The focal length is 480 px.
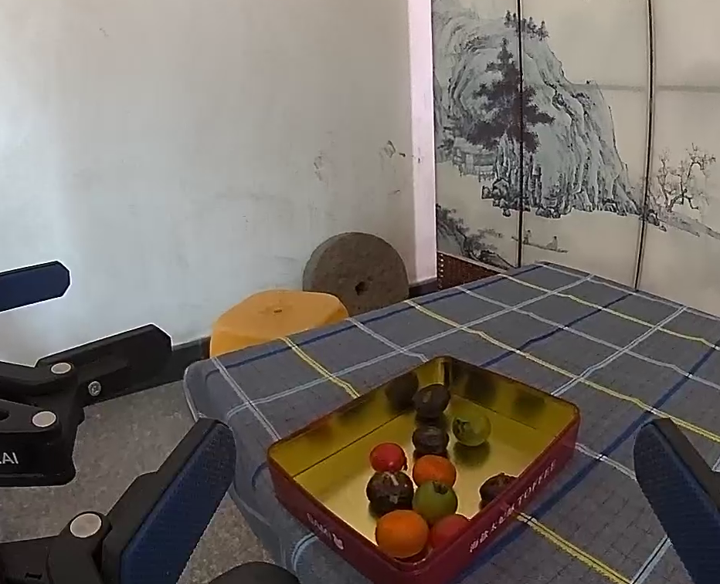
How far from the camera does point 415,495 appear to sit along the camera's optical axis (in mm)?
350

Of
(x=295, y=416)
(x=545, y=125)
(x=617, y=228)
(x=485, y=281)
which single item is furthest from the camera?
(x=545, y=125)

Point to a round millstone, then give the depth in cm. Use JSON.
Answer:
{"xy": [357, 274], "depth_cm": 194.5}

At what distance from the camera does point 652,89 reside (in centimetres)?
105.9

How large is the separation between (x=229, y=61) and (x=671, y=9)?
4.789 feet

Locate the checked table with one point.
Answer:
(708, 455)

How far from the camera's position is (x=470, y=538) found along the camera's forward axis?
288 mm

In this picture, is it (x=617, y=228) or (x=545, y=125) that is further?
(x=545, y=125)

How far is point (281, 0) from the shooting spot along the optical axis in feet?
5.105

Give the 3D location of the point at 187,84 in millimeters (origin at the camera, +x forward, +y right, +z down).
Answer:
(1512, -642, -729)

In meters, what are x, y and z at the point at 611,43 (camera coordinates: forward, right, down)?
(1.120, 0.717, -0.745)

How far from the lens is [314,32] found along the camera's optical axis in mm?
1659

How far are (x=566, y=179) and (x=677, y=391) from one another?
43.69 inches

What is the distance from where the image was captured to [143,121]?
1.483 meters

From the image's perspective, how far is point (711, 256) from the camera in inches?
36.48

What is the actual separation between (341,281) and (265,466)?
150.5cm

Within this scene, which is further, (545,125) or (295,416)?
(545,125)

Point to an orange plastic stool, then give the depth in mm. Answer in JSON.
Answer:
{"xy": [280, 320], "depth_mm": 1156}

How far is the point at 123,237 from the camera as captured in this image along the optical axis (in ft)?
5.153

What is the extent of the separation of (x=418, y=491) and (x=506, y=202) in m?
1.495
